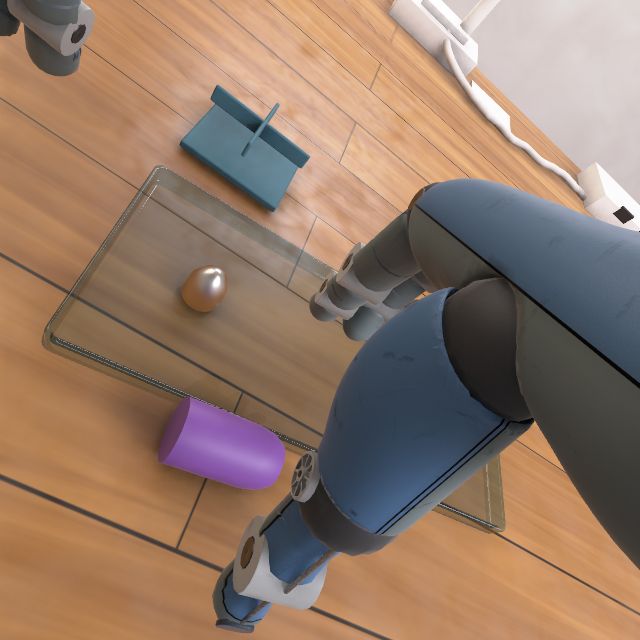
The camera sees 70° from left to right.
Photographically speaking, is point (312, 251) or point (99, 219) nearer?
point (99, 219)

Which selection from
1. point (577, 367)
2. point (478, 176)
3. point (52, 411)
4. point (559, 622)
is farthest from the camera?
point (478, 176)

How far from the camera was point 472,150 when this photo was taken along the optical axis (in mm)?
884

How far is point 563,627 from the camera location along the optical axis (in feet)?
1.429

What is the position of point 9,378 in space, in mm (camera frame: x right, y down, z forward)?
(-187, 35, 273)

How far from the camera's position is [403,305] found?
1.008ft

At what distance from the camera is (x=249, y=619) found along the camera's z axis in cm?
19.3

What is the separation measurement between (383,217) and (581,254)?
508 millimetres

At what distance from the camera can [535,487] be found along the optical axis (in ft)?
1.675

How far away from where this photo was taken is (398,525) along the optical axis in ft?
0.450

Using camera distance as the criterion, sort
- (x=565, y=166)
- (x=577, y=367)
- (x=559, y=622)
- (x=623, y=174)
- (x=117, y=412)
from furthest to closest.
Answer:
1. (x=623, y=174)
2. (x=565, y=166)
3. (x=559, y=622)
4. (x=117, y=412)
5. (x=577, y=367)

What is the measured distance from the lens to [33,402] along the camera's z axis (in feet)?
0.900

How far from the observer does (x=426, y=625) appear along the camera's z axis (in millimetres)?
354

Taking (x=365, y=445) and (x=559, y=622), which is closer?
(x=365, y=445)

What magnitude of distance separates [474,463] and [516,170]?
1.004 metres

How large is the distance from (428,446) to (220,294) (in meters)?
0.265

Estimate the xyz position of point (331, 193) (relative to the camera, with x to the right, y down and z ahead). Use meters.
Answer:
(0.014, -0.153, 0.550)

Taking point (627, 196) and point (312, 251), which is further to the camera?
point (627, 196)

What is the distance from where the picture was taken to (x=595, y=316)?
86mm

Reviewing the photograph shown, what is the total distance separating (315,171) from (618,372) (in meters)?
0.515

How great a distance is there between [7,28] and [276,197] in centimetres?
27.3

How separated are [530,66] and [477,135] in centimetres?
129.8

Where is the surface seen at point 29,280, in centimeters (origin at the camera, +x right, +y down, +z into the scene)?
(-19.6, -2.7, 30.6)
